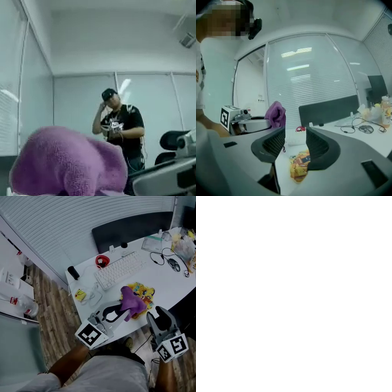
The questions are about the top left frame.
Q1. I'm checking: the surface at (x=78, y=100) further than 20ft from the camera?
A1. No

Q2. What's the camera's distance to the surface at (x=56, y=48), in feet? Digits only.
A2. 9.0

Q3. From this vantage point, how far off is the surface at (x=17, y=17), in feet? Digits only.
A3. 3.8

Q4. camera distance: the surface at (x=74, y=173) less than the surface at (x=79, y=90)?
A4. Yes

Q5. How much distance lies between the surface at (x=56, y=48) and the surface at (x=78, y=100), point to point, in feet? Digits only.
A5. 3.8

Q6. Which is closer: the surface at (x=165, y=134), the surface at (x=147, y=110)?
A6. surface at (x=165, y=134)

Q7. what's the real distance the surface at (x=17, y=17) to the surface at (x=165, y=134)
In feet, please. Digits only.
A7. 5.3

